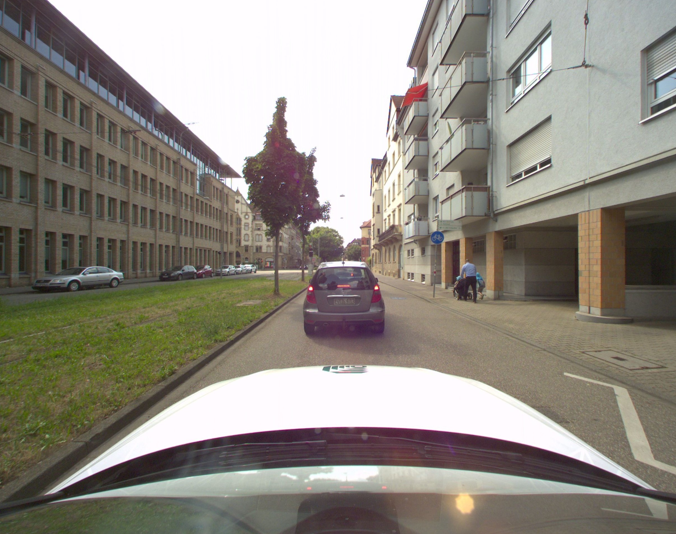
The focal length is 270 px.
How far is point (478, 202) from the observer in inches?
444

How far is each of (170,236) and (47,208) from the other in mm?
13351

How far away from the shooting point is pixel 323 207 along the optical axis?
20.4 meters

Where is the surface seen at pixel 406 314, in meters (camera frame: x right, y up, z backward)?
(2.08, -1.43, -8.21)

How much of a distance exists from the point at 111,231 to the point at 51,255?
16.3 feet

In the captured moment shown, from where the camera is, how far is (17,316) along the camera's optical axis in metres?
7.55

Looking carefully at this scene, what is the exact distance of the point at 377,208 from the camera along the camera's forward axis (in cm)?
4101

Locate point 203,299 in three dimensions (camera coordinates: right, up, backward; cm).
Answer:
(-560, -135, -1142)

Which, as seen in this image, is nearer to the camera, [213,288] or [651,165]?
[651,165]

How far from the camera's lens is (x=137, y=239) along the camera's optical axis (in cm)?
2655

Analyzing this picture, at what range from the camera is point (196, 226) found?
37.7 metres

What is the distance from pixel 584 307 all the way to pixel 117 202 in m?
31.8

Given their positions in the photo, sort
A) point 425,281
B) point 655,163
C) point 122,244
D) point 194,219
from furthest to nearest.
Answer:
point 194,219 > point 122,244 > point 425,281 > point 655,163

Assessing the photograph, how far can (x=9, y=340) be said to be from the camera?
5.32 meters

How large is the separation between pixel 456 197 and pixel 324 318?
961 cm

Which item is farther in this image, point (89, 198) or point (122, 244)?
point (122, 244)

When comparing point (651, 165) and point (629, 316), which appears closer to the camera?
point (651, 165)

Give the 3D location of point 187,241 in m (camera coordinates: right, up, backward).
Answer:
(-19.44, 3.30, -35.18)

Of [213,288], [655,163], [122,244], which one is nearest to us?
[655,163]

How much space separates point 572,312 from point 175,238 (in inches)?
1439

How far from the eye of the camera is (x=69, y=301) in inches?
411

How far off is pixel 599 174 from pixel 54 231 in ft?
94.3

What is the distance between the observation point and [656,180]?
17.6ft
